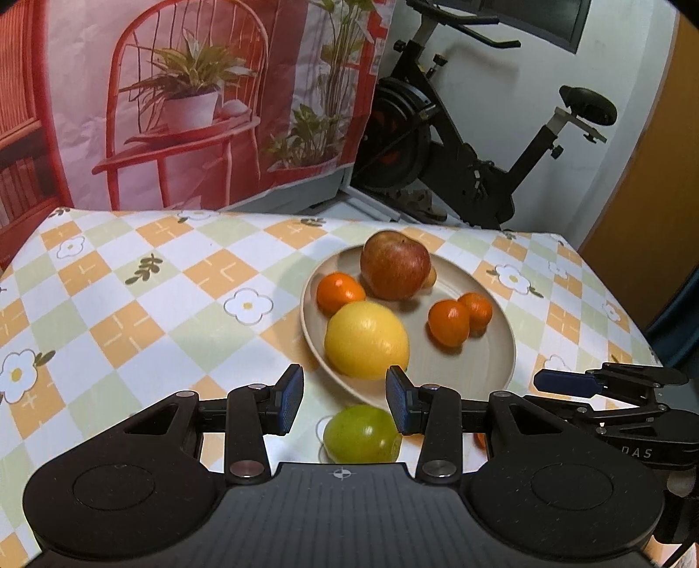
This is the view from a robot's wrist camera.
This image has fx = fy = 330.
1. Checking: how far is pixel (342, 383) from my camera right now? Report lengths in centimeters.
21.2cm
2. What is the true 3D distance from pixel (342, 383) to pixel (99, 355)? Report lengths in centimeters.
19.9cm
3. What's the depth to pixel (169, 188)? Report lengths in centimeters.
67.1cm
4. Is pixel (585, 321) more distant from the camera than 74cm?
no
